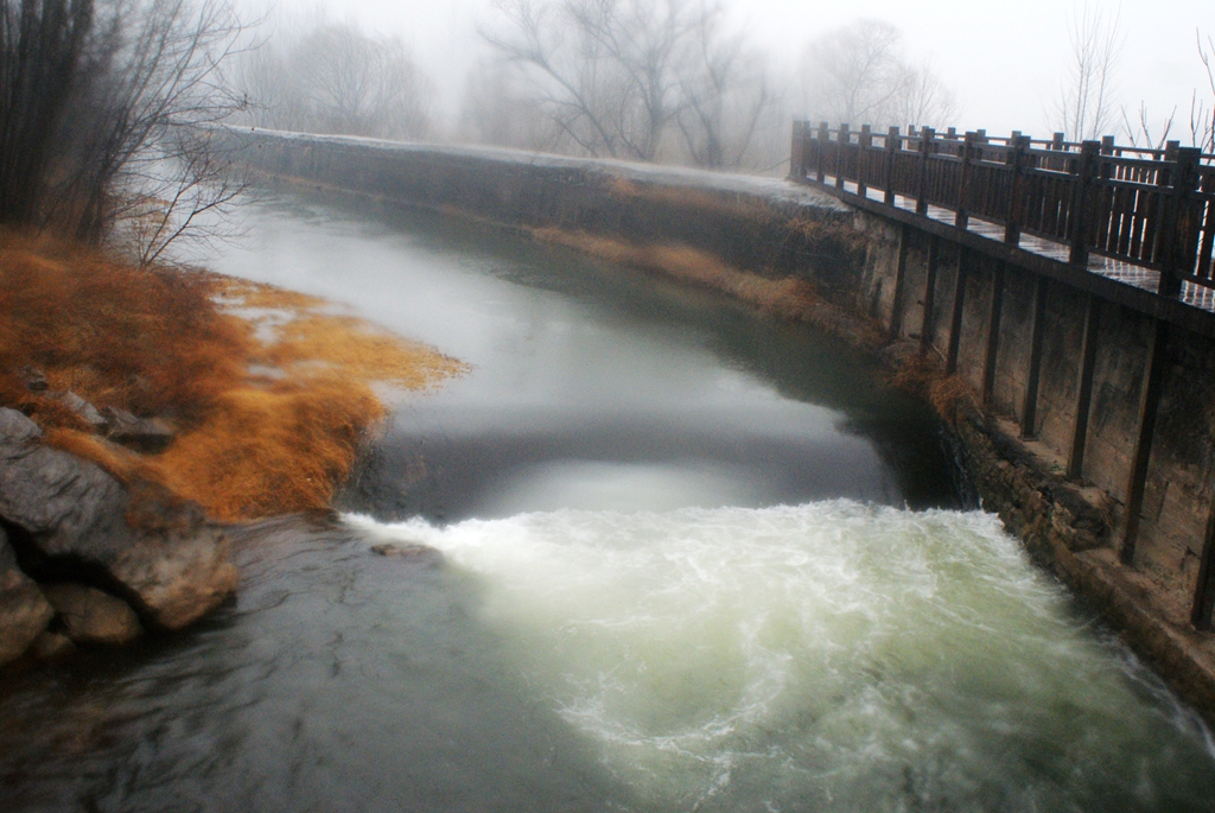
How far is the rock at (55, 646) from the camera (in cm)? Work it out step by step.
Endpoints: (30, 652), (71, 640)
True size ≈ 32.7 cm
Size in pixels = √((71 − 30)² + (652 − 640)²) = 43 px
Focal length ≈ 1000 px
Distance from the camera = focal length × true size ÷ size in pixels = 1000 × 32.7 ÷ 43 = 760.5 cm
